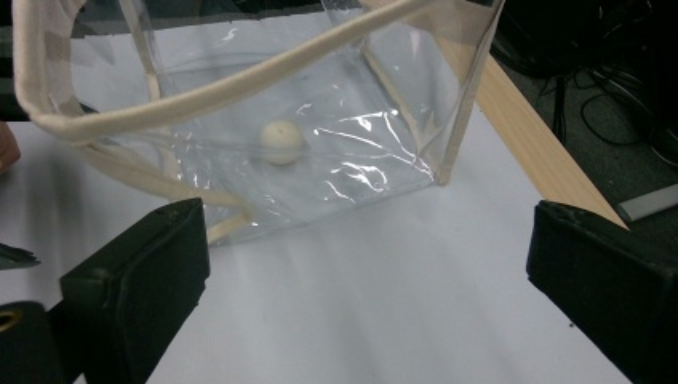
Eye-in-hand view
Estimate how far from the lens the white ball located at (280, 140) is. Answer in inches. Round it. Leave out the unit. 13
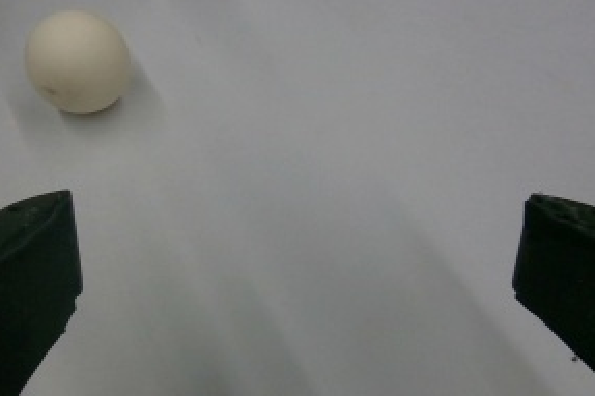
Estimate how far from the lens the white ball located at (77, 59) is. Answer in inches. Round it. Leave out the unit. 6
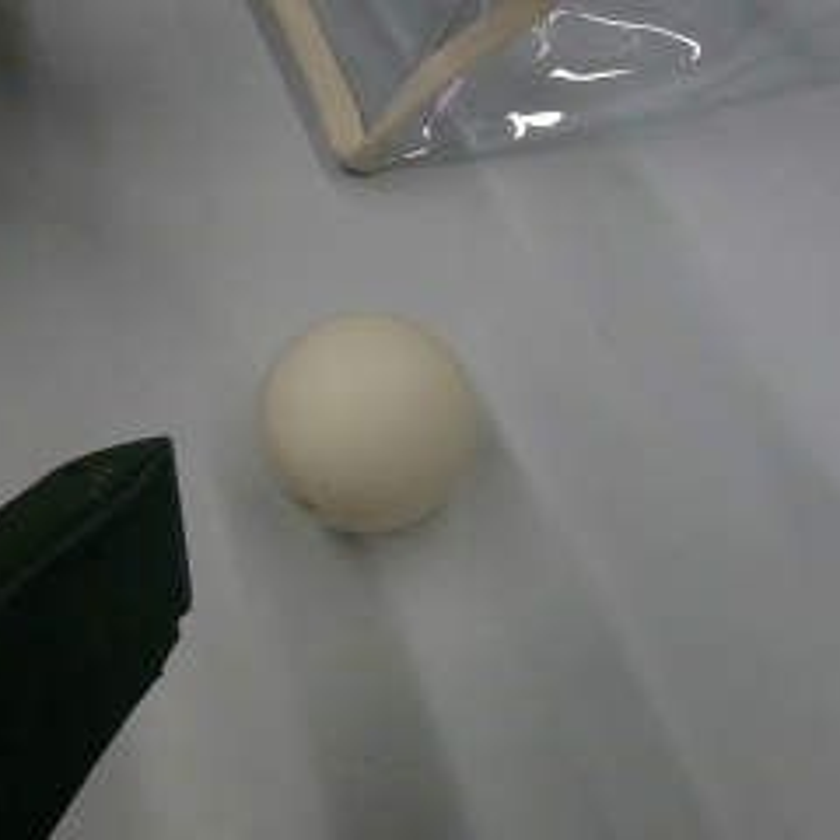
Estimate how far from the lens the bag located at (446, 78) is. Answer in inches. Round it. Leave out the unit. 7
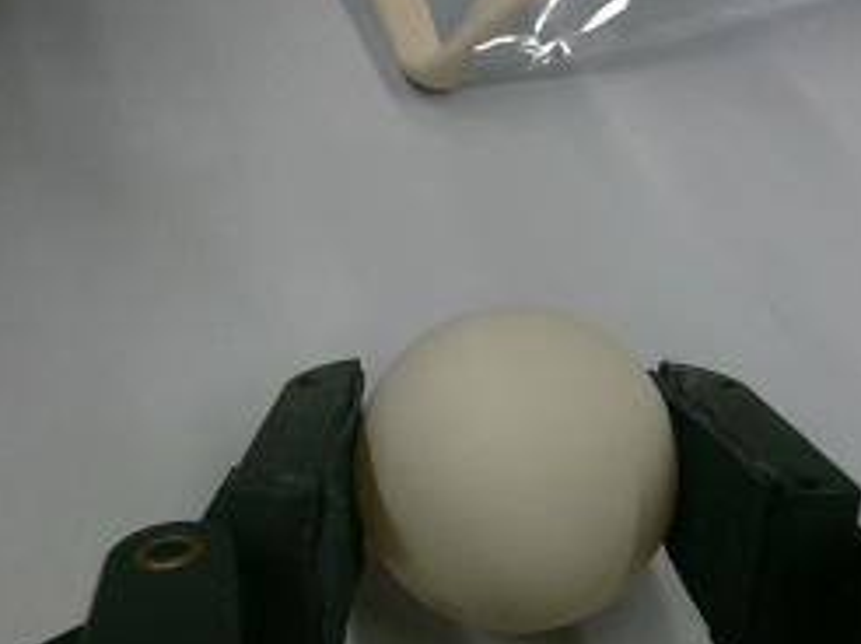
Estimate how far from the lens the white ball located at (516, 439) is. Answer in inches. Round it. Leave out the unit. 3
